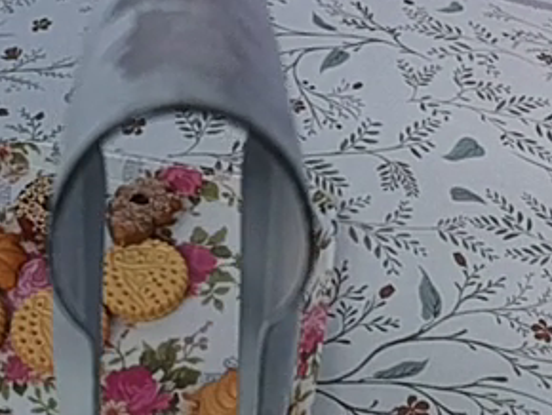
point [235, 351] camera depth: 0.31m
point [408, 139] distance from point [539, 33]: 0.20m
distance camera to point [151, 377]: 0.30m
point [471, 267] ↔ point [490, 197] distance: 0.06m
point [408, 139] depth (from camera): 0.42m
depth reading for point [539, 33]: 0.51m
